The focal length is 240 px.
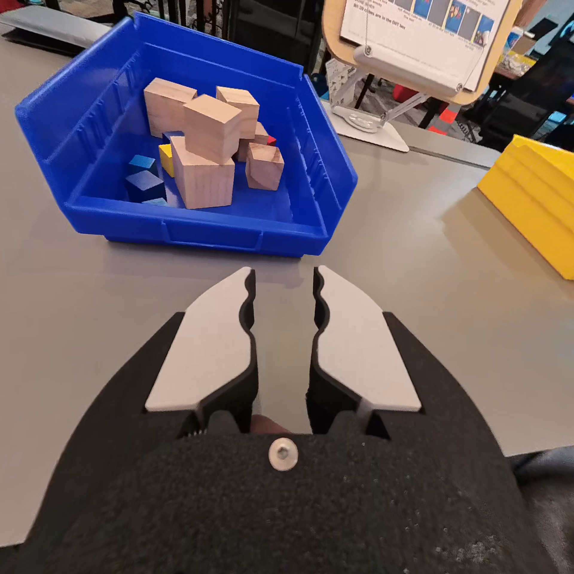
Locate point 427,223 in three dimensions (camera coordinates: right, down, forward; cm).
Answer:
(22.5, -10.1, 38.6)

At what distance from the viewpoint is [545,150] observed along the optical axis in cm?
49.1

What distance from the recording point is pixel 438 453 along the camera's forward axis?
5.3cm

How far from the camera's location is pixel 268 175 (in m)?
0.303

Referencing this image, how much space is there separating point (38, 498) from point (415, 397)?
186 mm

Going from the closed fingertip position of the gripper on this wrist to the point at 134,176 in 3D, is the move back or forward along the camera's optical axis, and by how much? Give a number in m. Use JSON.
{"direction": "forward", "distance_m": 0.090}

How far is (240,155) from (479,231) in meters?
0.418

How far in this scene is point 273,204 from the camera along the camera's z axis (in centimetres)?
30.6

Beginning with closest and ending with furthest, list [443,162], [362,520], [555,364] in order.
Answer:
1. [362,520]
2. [555,364]
3. [443,162]

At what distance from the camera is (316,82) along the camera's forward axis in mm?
2073

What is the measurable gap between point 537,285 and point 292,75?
0.478m

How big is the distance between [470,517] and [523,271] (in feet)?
1.590

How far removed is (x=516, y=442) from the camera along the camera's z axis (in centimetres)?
20.7

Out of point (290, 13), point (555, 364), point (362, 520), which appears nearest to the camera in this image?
point (362, 520)

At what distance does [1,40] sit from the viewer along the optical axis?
0.365 metres

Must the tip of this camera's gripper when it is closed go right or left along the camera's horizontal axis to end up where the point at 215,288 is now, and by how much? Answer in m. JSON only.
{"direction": "left", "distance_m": 0.030}

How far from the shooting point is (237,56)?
0.321 meters

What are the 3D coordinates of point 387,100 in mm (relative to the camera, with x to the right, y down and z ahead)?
(1487, -2768, 3570)

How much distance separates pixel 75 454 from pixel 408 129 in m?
0.852

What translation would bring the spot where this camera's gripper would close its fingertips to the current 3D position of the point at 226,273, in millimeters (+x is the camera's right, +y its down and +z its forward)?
(-57, -3, 86)

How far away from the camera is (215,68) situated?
1.069 feet

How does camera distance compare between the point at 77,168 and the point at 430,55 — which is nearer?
the point at 77,168

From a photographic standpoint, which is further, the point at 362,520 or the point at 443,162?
the point at 443,162

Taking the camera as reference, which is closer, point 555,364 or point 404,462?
point 404,462

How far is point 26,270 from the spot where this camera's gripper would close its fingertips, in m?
0.200

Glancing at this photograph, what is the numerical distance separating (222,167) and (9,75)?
354 mm

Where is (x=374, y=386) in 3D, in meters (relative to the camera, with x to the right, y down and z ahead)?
(0.024, 0.027, 0.066)
